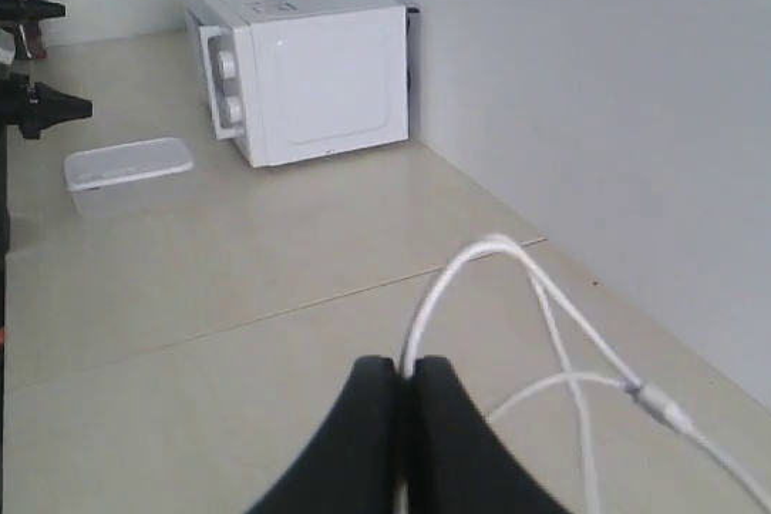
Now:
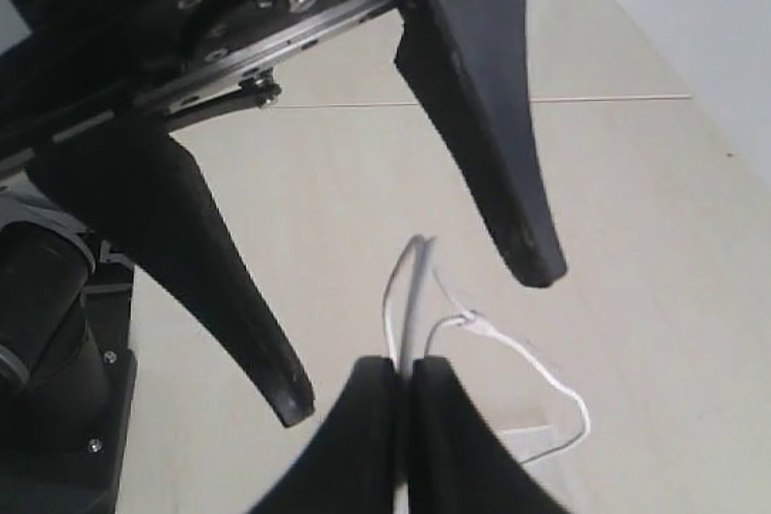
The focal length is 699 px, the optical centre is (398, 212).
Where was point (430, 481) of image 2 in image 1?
on the gripper
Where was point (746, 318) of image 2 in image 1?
[654, 442]
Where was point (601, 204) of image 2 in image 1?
[489, 363]
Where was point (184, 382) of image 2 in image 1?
out of view
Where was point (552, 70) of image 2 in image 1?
[414, 245]
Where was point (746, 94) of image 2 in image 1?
[588, 226]
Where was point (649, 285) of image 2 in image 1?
[555, 435]
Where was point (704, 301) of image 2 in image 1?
[611, 436]
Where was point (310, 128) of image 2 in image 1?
[183, 366]
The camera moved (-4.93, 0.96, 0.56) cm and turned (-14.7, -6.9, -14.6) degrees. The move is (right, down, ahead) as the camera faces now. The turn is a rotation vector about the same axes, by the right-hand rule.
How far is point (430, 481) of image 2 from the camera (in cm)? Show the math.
Same point in image 1: it moves with the camera, so can't triangulate
Estimated depth ≈ 8.1 cm
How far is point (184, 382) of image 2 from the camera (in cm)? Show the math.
Same point in image 1: out of view, so can't triangulate
Estimated depth ≈ 57.1 cm
